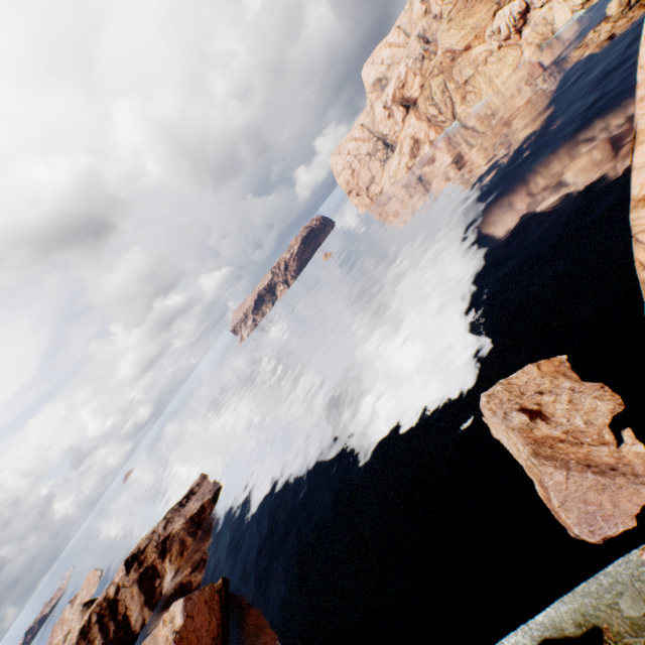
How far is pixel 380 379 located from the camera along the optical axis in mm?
50062

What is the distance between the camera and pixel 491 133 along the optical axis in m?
78.4

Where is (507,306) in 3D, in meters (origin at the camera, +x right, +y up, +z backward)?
(21.61, 1.83, -37.69)

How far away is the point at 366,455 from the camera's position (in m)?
41.6

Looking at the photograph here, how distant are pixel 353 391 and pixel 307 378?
22.6 meters

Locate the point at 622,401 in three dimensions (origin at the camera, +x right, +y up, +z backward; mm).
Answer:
(21223, -5600, -22828)

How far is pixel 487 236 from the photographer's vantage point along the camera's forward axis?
50.9 m

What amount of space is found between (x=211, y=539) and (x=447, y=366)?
190 feet

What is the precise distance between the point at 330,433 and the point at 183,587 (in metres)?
42.2

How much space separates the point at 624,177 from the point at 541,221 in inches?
337

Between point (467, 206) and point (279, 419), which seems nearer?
point (467, 206)

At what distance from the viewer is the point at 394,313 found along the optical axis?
60031 millimetres

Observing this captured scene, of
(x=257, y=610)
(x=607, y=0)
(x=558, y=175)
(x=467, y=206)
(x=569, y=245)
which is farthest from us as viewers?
(x=607, y=0)

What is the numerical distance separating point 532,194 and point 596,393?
35.8 metres

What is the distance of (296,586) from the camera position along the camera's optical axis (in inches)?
1459

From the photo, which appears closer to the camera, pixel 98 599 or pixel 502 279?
pixel 502 279

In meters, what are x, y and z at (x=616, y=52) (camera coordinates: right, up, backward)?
(49.16, 45.11, -53.97)

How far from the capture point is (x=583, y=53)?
2532 inches

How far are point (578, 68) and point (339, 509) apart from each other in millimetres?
88642

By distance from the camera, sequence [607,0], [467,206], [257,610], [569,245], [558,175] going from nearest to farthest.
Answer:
[569,245], [257,610], [558,175], [467,206], [607,0]

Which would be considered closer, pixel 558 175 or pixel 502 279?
pixel 502 279

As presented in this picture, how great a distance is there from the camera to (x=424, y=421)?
36969 mm

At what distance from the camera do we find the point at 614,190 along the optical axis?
35.6 m
